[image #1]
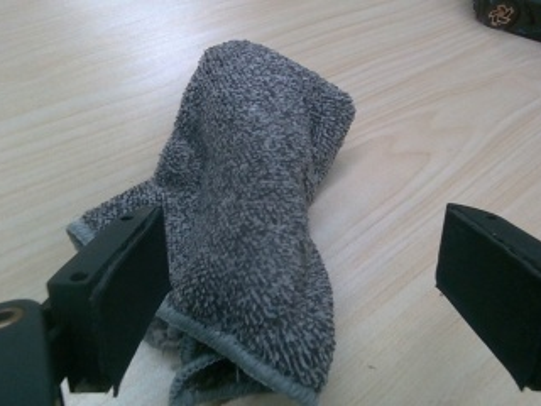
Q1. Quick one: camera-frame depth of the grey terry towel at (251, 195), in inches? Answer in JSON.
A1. {"value_in": 4.9}

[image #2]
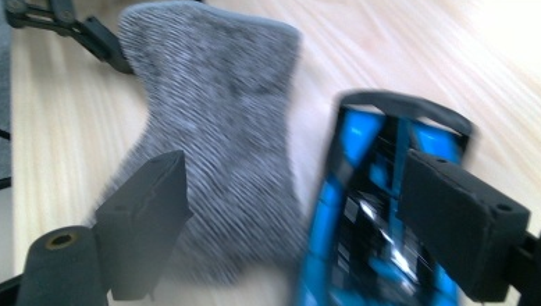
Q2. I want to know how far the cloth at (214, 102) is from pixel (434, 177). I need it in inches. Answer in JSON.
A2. {"value_in": 4.6}

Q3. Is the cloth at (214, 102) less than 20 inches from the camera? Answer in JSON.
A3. {"value": true}

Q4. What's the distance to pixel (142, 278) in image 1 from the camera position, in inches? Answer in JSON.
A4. {"value_in": 3.2}

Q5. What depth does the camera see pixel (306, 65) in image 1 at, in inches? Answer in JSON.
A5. {"value_in": 9.7}

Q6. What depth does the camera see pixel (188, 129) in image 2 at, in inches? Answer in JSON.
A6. {"value_in": 6.1}

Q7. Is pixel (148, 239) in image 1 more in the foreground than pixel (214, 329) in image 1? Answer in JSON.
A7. {"value": true}

